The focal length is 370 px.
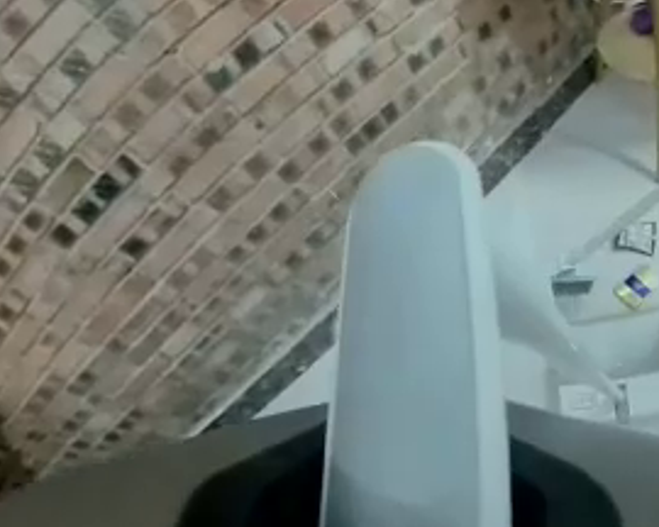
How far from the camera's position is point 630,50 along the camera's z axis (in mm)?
648

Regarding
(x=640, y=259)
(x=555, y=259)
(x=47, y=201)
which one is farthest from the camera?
(x=555, y=259)

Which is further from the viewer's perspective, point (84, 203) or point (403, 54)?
point (403, 54)

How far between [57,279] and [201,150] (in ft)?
1.336

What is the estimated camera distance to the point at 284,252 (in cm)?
89.3

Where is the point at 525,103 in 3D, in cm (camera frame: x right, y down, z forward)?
(59.1, -47.6, 94.0)

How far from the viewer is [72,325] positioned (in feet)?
2.520

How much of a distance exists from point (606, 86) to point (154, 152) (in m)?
1.365

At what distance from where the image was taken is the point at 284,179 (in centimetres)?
78.2

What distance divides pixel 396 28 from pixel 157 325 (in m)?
0.869

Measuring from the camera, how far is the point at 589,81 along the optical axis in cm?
97.9

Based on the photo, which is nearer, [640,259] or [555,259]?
[640,259]

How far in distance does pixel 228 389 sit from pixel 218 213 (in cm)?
57.3

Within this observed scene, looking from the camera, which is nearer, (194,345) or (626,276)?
(626,276)

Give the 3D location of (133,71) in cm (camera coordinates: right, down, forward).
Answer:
(-34.5, -31.1, 54.7)

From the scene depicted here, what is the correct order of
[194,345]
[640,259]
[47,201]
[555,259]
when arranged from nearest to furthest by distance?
1. [47,201]
2. [640,259]
3. [555,259]
4. [194,345]

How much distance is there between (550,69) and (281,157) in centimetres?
87.5

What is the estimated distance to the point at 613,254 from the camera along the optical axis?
2.420 feet

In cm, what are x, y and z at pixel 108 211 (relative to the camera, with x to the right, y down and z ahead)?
(-42.8, -8.9, 66.8)

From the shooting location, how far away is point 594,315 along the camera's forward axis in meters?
0.712

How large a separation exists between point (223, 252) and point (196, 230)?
0.273 feet

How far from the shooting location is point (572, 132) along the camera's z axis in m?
0.958

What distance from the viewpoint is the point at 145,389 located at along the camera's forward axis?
37.67 inches
